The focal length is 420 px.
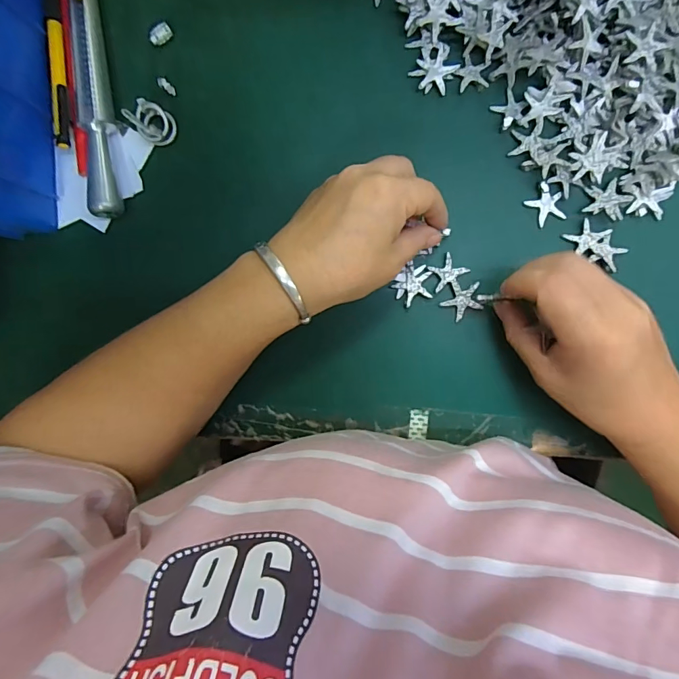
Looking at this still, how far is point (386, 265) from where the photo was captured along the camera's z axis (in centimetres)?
23.8

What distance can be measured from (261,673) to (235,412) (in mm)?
197

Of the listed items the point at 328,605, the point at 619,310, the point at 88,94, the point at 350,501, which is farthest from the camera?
the point at 88,94

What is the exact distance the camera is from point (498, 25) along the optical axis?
0.27 m

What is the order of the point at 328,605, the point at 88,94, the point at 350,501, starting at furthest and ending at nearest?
the point at 88,94 → the point at 350,501 → the point at 328,605

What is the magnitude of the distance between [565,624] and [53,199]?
1.248 feet

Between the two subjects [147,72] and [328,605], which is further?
[147,72]

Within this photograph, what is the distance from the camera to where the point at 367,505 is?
7.08 inches

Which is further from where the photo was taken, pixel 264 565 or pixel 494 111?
pixel 494 111

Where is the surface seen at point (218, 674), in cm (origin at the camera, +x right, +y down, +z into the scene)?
(-3.2, 8.9, 11.8)

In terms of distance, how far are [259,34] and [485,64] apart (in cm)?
15.8

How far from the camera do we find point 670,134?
27.4 centimetres

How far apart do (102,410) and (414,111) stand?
0.27 meters

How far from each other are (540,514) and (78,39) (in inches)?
15.53

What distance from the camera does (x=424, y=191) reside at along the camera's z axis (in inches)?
9.38

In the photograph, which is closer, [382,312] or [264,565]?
[264,565]

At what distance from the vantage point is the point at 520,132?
0.939 ft

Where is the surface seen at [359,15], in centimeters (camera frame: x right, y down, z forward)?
(1.4, -22.8, 28.7)

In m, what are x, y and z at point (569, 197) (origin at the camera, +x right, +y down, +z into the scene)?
(0.160, -0.100, 0.288)

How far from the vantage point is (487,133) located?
0.954 ft

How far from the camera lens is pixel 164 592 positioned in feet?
0.47

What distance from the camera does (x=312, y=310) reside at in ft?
0.78

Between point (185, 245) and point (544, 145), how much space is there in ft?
0.87
